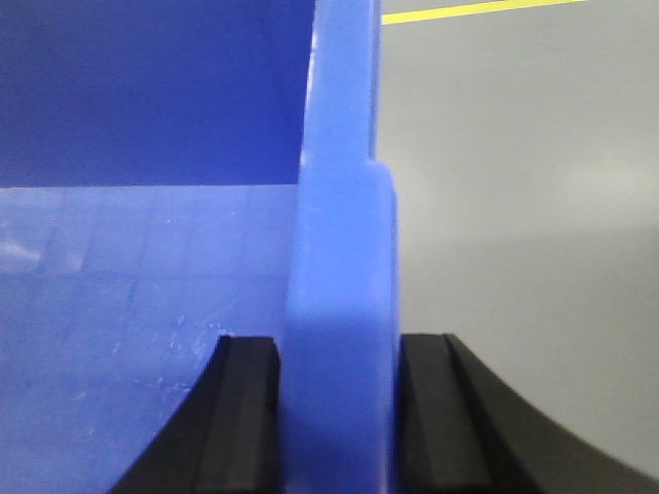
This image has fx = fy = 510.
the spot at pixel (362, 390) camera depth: 4 inches.
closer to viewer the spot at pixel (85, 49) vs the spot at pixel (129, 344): The spot at pixel (85, 49).
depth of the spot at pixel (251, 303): 11 inches.
